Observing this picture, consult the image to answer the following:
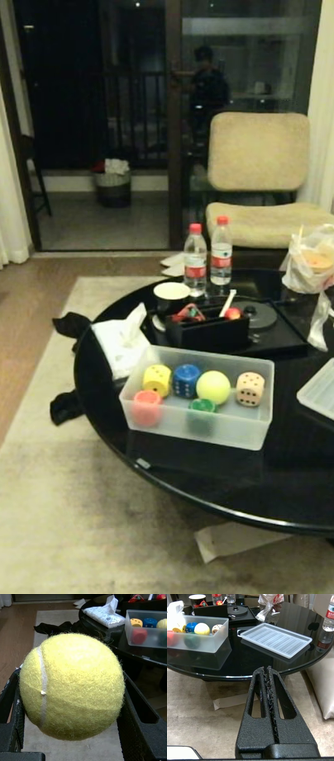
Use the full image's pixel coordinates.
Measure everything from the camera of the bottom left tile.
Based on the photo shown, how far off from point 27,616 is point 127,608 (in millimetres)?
1362

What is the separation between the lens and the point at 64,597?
235.6 cm

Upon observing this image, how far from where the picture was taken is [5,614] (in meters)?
1.848

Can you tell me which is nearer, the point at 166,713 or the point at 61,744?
the point at 61,744

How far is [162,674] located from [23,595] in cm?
209.4

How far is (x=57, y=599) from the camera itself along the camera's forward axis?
2.304 metres

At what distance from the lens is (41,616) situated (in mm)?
1873

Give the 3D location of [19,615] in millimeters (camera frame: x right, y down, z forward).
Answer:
(-745, -715, 1855)

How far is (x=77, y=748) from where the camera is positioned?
0.760 m

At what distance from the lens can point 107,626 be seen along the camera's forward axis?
2.473 ft

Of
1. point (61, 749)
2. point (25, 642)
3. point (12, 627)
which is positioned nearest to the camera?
point (61, 749)

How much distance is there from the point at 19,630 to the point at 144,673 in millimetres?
1186

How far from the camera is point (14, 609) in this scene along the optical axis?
2.000 metres

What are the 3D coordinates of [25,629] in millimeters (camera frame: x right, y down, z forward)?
(-576, -479, 1608)

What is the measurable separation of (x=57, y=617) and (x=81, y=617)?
1132 millimetres

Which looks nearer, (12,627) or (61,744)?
(61,744)

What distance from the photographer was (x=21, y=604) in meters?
2.136
